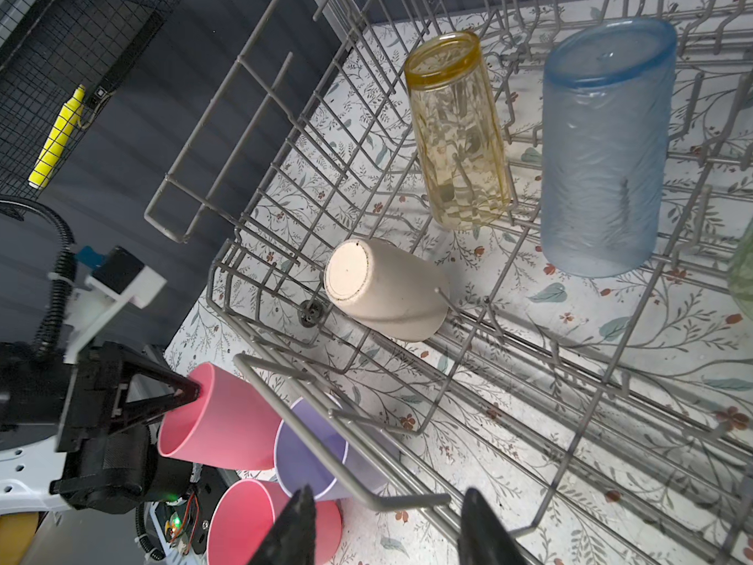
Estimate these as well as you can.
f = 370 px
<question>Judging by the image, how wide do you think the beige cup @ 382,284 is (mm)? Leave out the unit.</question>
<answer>65</answer>
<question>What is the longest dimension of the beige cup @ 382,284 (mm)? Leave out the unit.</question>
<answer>116</answer>
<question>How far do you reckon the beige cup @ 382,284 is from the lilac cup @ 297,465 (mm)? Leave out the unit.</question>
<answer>169</answer>
